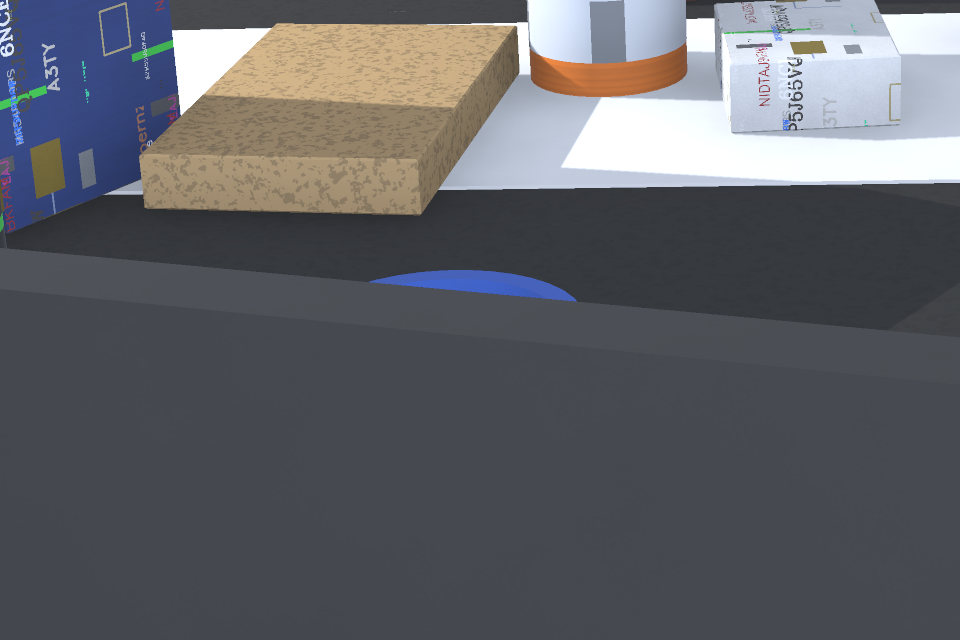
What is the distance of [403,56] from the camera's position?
1.113 metres

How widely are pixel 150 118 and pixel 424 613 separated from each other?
1.913 feet

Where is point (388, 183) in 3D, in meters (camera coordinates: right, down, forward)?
(-0.035, -0.052, 0.991)

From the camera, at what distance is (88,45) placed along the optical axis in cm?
101.4

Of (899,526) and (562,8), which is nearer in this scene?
(899,526)

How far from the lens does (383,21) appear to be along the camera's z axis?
4.118 feet

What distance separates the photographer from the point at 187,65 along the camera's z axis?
3.934 feet

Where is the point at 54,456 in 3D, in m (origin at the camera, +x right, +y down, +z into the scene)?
(-0.084, 0.027, 0.513)

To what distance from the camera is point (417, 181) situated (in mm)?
988

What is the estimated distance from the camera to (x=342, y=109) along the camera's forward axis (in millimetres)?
1048

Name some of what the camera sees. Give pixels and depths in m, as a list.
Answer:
- box (806, 65): 1.052 m

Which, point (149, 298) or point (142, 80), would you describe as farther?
point (142, 80)

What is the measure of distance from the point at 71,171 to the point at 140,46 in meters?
0.059

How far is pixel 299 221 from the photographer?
1000 mm

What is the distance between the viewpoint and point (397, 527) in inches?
19.27

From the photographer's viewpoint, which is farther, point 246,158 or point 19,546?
point 246,158

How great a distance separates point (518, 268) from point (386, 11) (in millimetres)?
361

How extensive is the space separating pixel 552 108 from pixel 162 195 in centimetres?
18.5
